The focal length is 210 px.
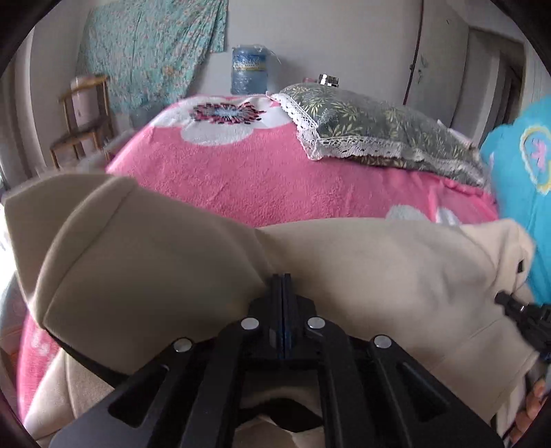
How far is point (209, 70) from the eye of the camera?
1.152 m

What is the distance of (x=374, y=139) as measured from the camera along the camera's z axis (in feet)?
0.807

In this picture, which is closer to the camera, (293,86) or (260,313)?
(260,313)

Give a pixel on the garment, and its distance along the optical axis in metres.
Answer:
(362, 269), 0.117 metres

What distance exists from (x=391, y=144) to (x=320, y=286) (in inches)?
10.01

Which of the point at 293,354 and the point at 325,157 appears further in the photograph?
the point at 325,157

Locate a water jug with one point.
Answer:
(249, 74)

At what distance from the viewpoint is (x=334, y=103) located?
0.258 m

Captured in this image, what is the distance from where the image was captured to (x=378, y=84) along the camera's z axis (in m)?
1.304

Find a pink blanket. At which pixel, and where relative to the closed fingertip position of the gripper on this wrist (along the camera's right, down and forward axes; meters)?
(248, 179), offset (-0.025, -0.083, 0.059)

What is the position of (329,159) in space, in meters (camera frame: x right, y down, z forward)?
(0.062, -0.086, 0.233)

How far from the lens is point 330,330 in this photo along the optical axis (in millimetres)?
74

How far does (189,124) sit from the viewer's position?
0.261m

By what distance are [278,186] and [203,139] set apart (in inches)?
5.03

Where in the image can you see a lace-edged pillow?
(372, 128)

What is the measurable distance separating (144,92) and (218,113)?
5.000 ft

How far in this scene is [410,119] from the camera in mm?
325

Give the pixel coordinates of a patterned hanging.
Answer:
[152, 48]

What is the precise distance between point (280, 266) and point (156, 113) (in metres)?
1.684

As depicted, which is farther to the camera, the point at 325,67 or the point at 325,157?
the point at 325,67

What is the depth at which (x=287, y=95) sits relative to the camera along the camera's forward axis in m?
0.334

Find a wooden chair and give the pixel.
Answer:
(83, 117)

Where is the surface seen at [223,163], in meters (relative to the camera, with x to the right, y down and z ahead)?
(-0.053, -0.071, 0.203)
